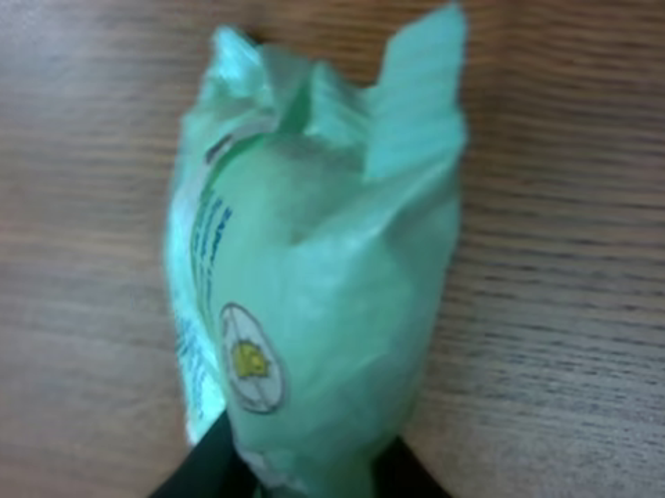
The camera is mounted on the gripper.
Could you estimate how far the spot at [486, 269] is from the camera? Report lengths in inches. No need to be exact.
4 in.
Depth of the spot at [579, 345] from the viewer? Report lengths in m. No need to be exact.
0.11 m.
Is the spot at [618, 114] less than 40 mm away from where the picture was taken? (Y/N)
N.
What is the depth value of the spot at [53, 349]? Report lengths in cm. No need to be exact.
13 cm.
